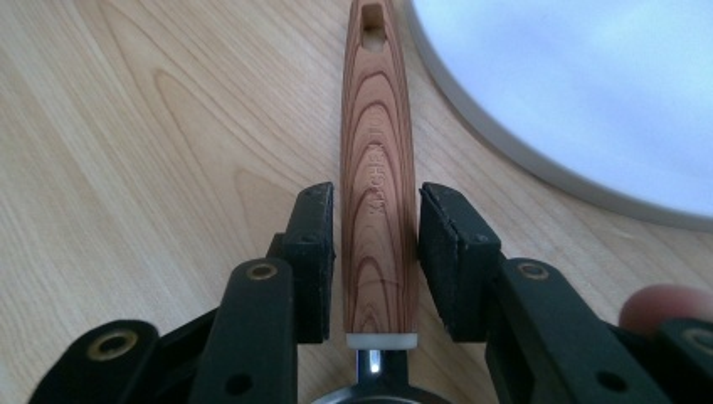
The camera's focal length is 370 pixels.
Question: Which has the lower depth value, pixel x=295, y=170 or pixel x=406, y=261?
Answer: pixel x=406, y=261

Question: Estimate the camera's range to pixel x=612, y=219. Measure in cm. Number only.
Answer: 11.6

Question: I want to know how far pixel x=500, y=143 is from the camera. Measure in cm. Number only.
Answer: 12.2

Question: Is pixel x=195, y=281 nearer the camera than pixel x=478, y=256 is?
Answer: No

Question: What distance separates pixel x=49, y=287 from the camera in cm? Number only.
Answer: 13.0

